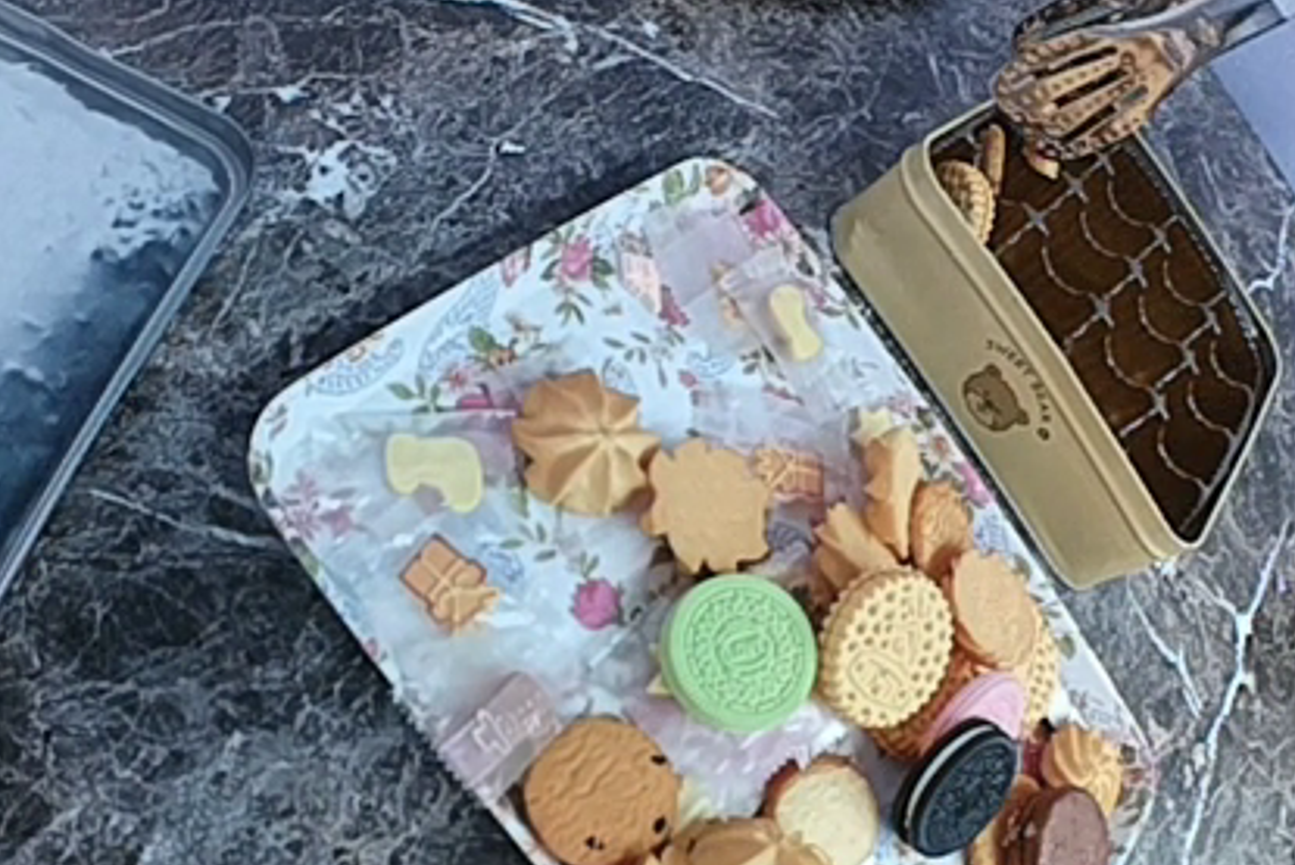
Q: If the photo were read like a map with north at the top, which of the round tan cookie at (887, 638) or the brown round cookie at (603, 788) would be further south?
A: The brown round cookie
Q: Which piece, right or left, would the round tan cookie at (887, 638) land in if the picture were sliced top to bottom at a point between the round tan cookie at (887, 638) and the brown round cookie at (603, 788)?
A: Right
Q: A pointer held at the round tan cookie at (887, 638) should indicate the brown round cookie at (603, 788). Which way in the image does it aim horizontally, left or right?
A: Left
